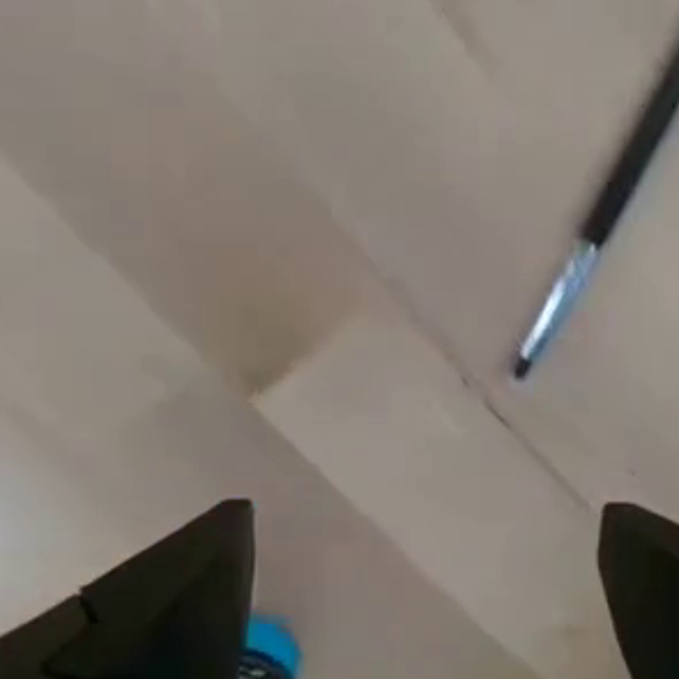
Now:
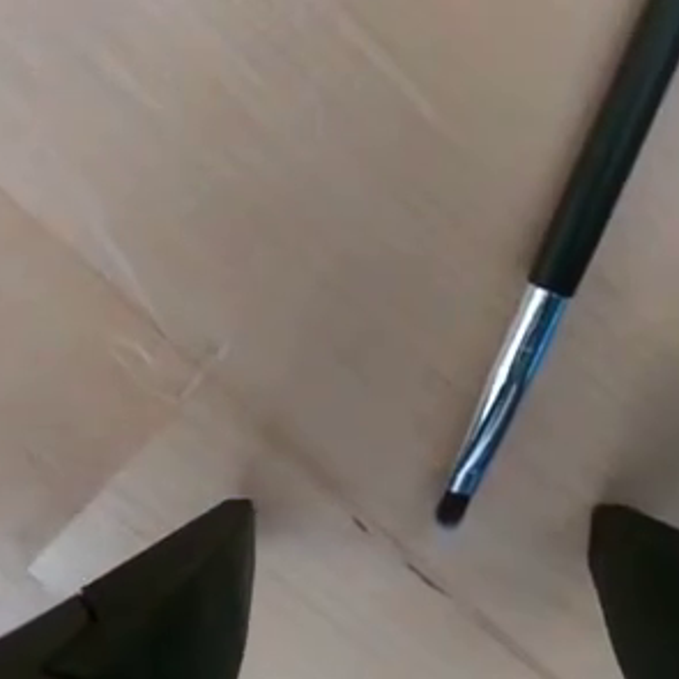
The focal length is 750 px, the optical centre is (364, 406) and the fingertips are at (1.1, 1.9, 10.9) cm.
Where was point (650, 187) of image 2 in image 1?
[647, 192]
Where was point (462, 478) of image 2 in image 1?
[529, 350]
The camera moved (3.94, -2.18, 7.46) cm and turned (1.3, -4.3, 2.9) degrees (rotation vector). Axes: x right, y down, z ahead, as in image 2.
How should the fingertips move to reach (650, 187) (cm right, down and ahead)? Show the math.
In image 1: (647, 192)
Lens distortion: small
Corrected for the turn = (647, 192) rotated by (-1.3, 4.3, -2.9) degrees = (700, 188)
Disparity in x = 700 - 650 = 50 px
Pixels from centre = 700 - 364 = 336 px
Depth = (focal length * move right - pixels from centre * move ahead) / disparity = (750 * 3.94 - 336 * 7.46) / 50 = (2955 - 2506.56) / 50 = 448.44 / 50 = 9.0 cm
Right of the camera = (x - centre x) * depth / focal length = (650 - 364) * 9.0 / 750 = 3.4 cm
Down from the camera = (y - centre y) * depth / focal length = (187 - 406) * 9.0 / 750 = -2.6 cm
From the fingertips = (right, down, depth) - fingertips = (3.4, -2.6, 9.0) - (1.1, 1.9, 10.9) = (2.3, -4.5, -1.9) cm
Would closing now pinch that exact spot? no
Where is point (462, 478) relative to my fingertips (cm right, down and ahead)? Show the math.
In image 1: (529, 350)
Lens distortion: small
Corrected for the turn = (529, 350) rotated by (-1.3, 4.3, -2.9) degrees = (586, 356)
Disparity in x = 586 - 462 = 124 px
Pixels from centre = 586 - 364 = 222 px
Depth = (focal length * move right - pixels from centre * move ahead) / disparity = (750 * 3.94 - 222 * 7.46) / 124 = (2955 - 1656.12) / 124 = 1298.88 / 124 = 10.5 cm
Right of the camera = (x - centre x) * depth / focal length = (462 - 364) * 10.5 / 750 = 1.4 cm
Down from the camera = (y - centre y) * depth / focal length = (478 - 406) * 10.5 / 750 = 1.0 cm
From the fingertips = (right, down, depth) - fingertips = (1.4, 1.0, 10.5) - (1.1, 1.9, 10.9) = (0.3, -0.9, -0.4) cm
Would closing now pinch that exact spot? yes
